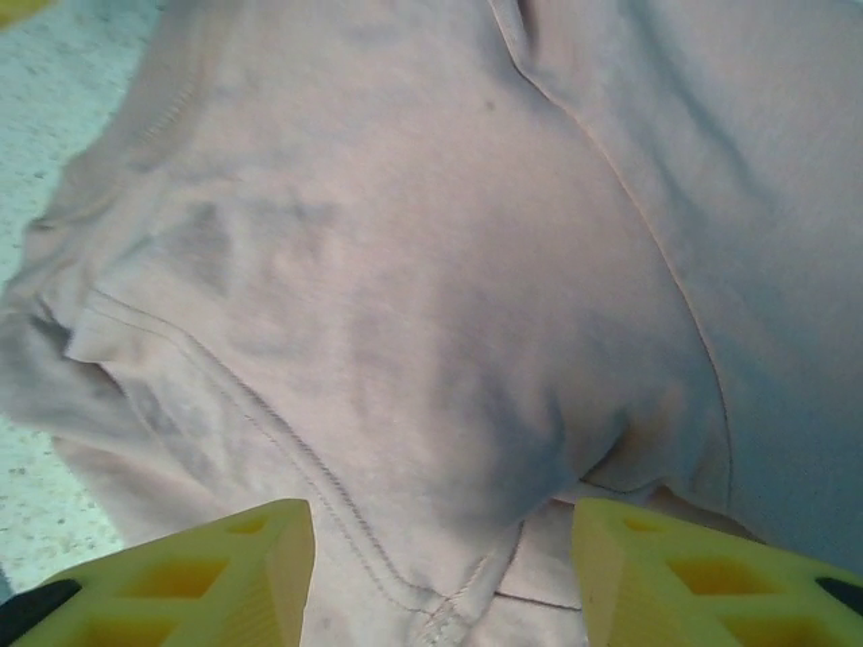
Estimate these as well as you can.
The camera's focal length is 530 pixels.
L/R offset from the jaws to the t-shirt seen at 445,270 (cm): right by 0.2
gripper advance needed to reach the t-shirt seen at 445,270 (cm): 8.1
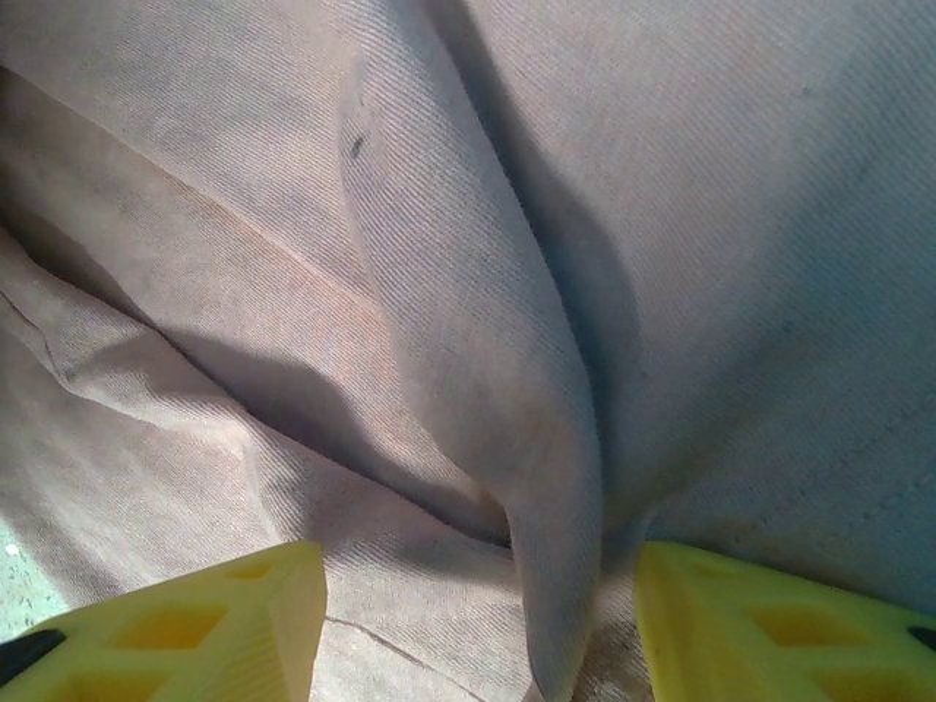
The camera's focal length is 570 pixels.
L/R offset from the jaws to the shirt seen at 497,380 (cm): right by 0.3
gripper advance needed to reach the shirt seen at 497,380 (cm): 0.8
